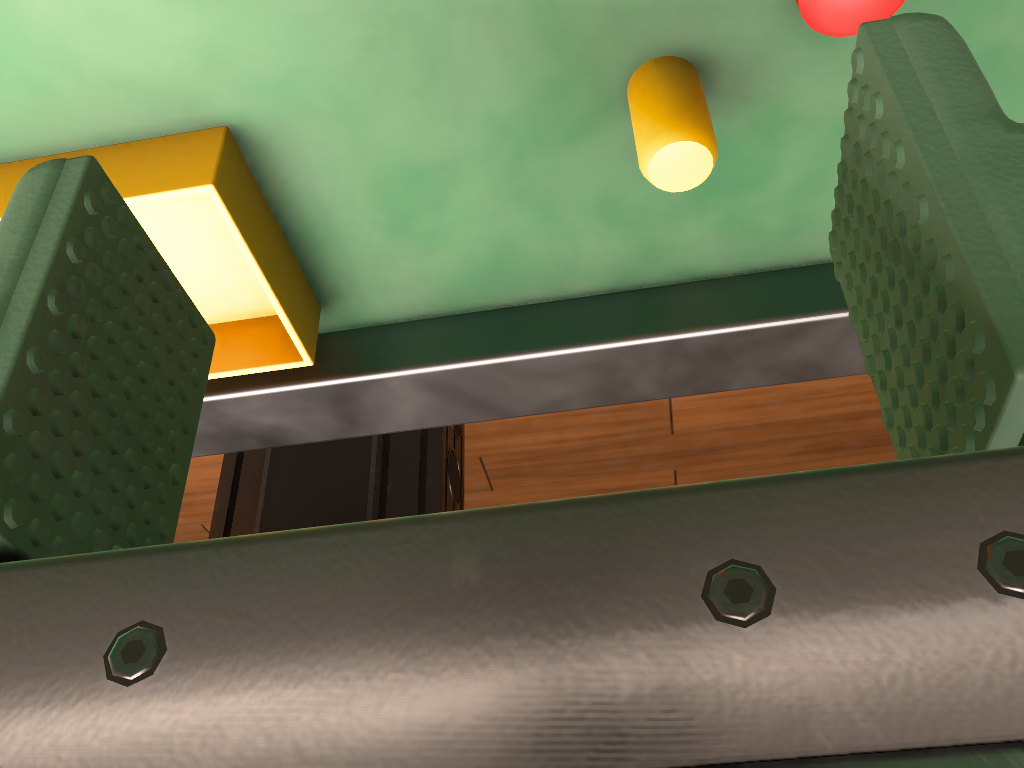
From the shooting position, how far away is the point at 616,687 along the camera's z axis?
6.0 centimetres

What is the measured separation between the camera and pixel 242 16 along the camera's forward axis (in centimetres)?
25.7

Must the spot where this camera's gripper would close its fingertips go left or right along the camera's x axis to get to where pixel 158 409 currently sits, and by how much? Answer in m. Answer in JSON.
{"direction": "left", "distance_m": 0.045}

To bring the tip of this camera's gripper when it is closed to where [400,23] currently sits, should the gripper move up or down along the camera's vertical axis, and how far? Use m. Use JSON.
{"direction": "up", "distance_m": 0.076}

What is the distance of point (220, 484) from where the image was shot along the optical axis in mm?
1024

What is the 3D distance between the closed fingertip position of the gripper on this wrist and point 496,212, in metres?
0.191

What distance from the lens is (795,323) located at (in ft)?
1.077

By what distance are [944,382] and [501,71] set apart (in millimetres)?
207

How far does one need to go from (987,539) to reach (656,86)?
223 mm

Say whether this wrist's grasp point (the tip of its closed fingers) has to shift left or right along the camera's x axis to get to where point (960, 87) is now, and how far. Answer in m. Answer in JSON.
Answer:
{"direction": "right", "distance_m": 0.050}

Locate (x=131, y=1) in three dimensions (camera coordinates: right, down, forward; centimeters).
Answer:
(-10.3, -10.4, 25.3)

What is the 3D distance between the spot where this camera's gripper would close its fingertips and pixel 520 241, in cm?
20.1

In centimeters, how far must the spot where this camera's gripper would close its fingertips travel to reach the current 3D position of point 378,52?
15.9

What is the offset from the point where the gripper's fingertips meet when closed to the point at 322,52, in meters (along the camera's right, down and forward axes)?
(-0.051, -0.070, 0.138)

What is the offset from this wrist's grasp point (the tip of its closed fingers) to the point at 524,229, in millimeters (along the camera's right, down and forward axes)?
(8, -29, 195)

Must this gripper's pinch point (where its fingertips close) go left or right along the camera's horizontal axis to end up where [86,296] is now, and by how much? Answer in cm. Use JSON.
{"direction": "left", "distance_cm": 4.8}

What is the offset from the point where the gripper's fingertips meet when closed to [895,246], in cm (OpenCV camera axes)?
(4.6, 1.0, -2.5)

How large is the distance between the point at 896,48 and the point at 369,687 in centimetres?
8.8

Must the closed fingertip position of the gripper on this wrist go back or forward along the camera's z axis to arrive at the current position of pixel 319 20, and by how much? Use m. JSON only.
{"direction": "forward", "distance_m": 0.130}

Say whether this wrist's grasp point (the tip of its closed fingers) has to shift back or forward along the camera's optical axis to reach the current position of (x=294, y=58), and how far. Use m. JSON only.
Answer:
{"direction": "forward", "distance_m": 0.139}
